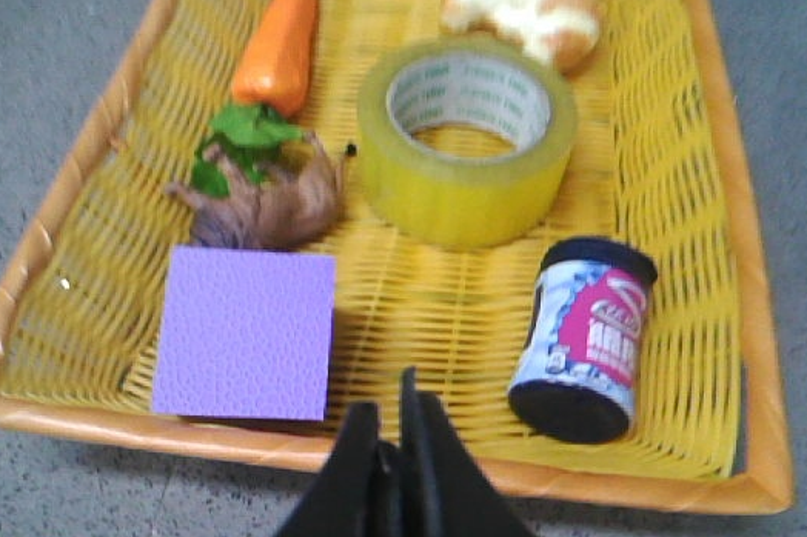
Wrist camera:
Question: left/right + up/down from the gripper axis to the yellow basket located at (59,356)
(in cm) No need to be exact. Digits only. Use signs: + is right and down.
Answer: [-13, 7]

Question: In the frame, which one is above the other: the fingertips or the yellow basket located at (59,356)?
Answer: the yellow basket located at (59,356)

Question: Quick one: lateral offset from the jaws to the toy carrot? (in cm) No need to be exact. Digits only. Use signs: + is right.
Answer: -6

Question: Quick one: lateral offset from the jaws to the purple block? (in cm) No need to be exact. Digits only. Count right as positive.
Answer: -5

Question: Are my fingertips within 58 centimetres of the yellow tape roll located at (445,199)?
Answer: yep

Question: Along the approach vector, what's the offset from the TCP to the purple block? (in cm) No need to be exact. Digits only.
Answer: 14

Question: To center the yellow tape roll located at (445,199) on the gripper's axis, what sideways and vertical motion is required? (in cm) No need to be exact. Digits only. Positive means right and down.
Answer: [3, 3]

